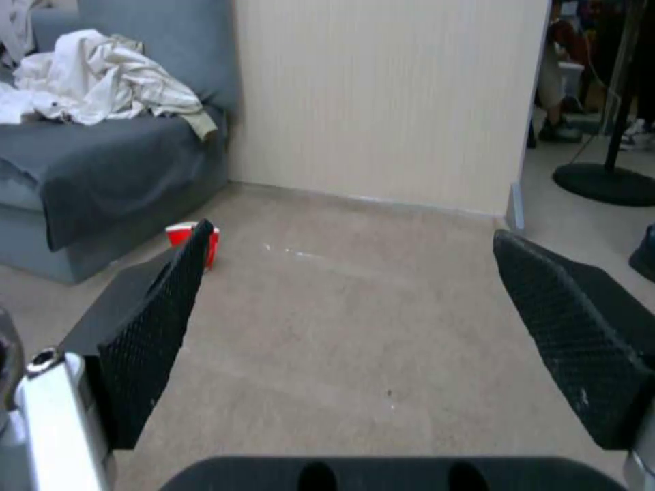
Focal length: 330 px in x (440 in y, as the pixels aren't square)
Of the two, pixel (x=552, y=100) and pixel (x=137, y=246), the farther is pixel (x=552, y=100).
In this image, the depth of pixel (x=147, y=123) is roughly 42.1 in.
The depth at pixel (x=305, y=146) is 54.4 in.
